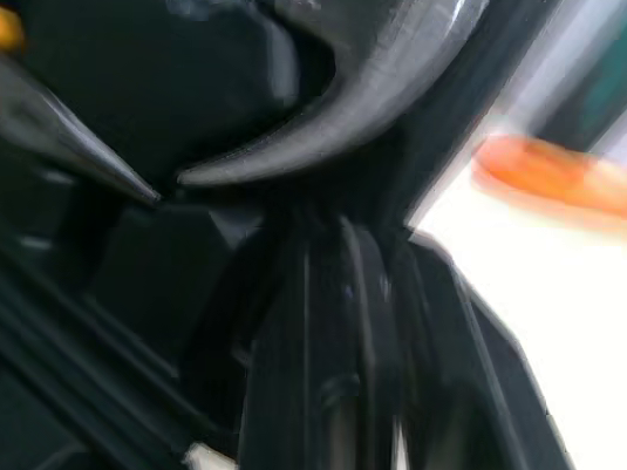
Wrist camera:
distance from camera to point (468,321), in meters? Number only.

0.062

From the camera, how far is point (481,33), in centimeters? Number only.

6.8

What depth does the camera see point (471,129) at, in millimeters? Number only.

72

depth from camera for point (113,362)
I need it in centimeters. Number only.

9.3

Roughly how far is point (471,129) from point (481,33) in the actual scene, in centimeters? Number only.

1.4

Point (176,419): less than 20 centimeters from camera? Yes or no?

Yes

